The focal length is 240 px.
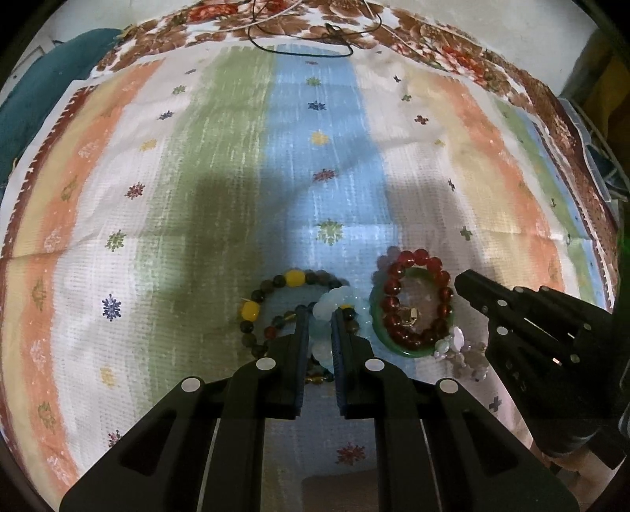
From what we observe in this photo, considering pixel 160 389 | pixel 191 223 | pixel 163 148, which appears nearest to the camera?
pixel 160 389

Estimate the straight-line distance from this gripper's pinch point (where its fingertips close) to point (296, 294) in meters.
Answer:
0.047

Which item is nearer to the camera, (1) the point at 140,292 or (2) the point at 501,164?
(1) the point at 140,292

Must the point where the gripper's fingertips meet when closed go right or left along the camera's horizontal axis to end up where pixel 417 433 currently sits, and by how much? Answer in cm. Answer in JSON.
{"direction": "right", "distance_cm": 2.4}

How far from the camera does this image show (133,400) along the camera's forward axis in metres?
0.118

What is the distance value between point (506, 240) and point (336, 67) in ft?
1.124

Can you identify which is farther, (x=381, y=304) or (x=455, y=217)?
(x=455, y=217)

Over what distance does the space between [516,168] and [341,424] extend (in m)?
0.450

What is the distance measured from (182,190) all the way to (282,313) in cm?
14.1

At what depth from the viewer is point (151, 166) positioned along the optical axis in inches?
7.48

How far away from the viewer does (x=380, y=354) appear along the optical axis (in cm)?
16.5

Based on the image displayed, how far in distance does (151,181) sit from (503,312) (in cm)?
29.9

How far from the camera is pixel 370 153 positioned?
224 mm

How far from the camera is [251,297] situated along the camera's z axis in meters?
0.165

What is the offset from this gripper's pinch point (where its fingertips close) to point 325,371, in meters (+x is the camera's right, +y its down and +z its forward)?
(0.005, 0.041, 0.021)

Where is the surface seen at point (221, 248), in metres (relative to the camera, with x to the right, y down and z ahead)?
(-0.076, -0.009, 0.176)

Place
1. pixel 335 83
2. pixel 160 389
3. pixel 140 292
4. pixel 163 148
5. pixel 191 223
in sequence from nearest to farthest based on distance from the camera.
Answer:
pixel 160 389 → pixel 140 292 → pixel 191 223 → pixel 163 148 → pixel 335 83

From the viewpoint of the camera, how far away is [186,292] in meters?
0.159

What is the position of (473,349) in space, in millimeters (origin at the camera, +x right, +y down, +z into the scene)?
(131, 77, 167)

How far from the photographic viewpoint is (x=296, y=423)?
0.459 ft

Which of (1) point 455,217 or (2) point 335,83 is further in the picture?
(2) point 335,83

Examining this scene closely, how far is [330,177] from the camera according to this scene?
0.681ft

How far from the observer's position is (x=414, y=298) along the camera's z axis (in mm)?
184

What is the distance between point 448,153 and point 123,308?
0.372 metres

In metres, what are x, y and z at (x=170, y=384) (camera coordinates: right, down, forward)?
(-0.106, 0.089, 0.132)

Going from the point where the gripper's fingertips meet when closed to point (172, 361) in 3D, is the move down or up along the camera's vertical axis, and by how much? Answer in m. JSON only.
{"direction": "down", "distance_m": 0.038}

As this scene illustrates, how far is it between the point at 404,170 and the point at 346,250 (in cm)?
10.9
